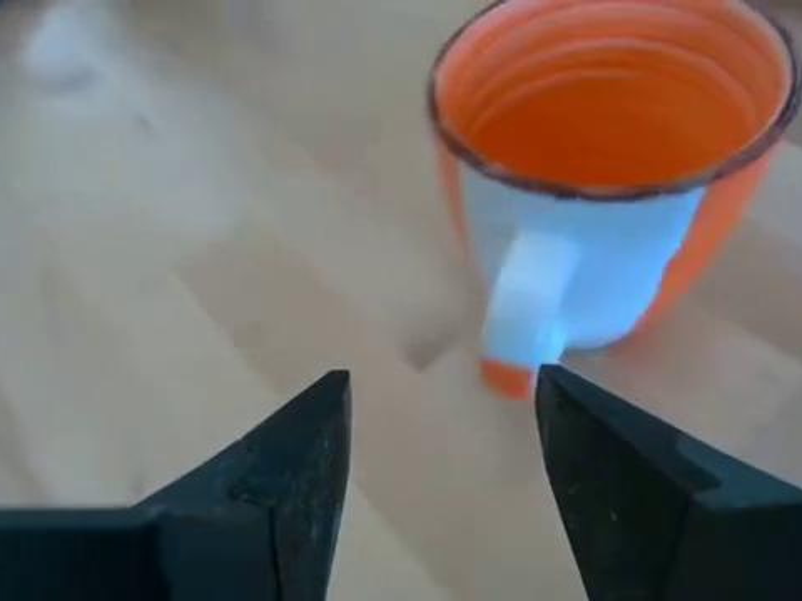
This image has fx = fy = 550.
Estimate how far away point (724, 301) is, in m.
0.208
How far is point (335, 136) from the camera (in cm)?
30.0
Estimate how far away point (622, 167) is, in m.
0.179
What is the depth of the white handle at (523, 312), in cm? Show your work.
Actual size ≈ 1.8 cm
Opposite edges: (489, 306), (561, 320)
Apparent size = √((561 − 489)² + (320 − 306)²) = 73 px
Distance from the camera = focal length × actual size ÷ apparent size = 550 × 1.8 ÷ 73 = 13.6 cm
